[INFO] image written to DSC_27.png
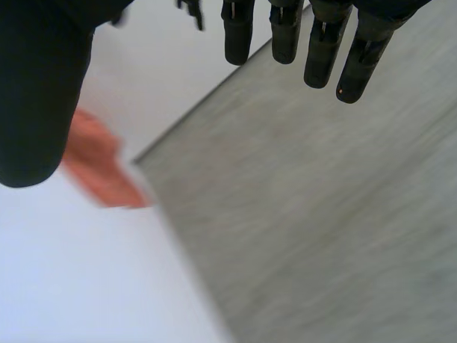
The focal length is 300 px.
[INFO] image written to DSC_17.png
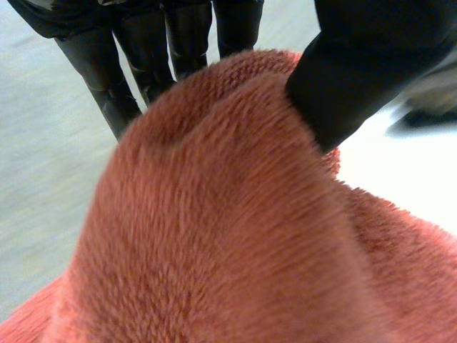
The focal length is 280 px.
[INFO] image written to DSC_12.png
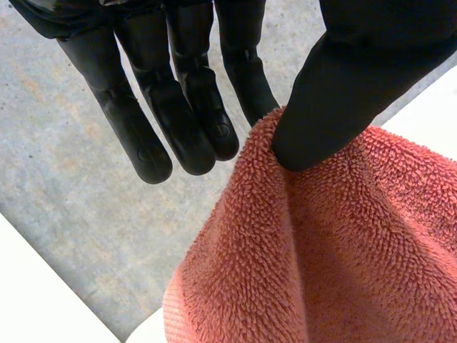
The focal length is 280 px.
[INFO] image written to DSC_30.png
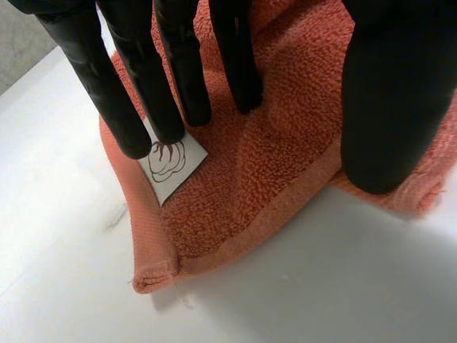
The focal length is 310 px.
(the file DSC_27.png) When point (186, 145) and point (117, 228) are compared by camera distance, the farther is point (186, 145).
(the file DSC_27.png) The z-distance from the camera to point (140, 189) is 0.813 metres.
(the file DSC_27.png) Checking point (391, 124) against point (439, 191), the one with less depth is point (439, 191).
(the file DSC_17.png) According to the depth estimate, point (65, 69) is 0.509 metres from the camera.
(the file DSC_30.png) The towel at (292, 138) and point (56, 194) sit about 0.173 metres from each other.
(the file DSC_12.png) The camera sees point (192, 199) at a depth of 0.700 metres.
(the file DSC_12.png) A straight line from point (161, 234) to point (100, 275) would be 0.171 metres long.
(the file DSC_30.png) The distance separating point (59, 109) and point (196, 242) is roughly 0.273 metres.
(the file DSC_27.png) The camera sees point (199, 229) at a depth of 0.774 metres.
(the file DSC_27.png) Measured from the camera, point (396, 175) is 0.617 metres away.
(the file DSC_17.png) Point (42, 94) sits 0.489 metres from the camera.
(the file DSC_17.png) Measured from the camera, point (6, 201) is 0.457 metres away.
